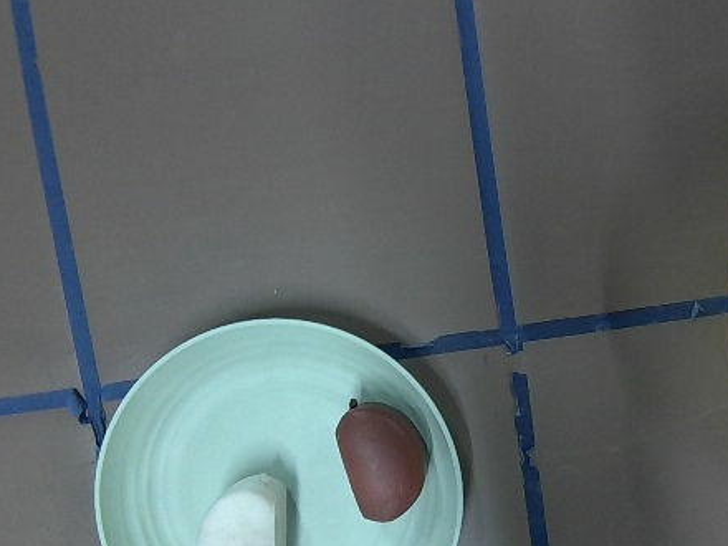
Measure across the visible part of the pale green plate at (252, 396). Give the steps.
Real span ≈ 20.0 cm
Edge pixels: (98, 471), (461, 518)
Span in the image = √((461 − 98)² + (518 − 471)²) = 366 px
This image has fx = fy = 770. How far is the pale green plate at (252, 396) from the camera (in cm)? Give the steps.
Depth = focal length × real span / span in the image = 770 × 20.0 / 366 = 42.1 cm
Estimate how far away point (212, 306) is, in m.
0.44
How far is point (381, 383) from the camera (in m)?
0.43
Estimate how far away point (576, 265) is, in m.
0.44
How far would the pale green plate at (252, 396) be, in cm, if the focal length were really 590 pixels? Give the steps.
Depth = focal length × real span / span in the image = 590 × 20.0 / 366 = 32.2 cm
